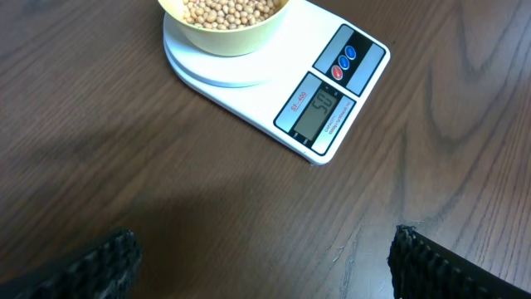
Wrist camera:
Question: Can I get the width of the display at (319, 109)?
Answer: Roughly 0.020 meters

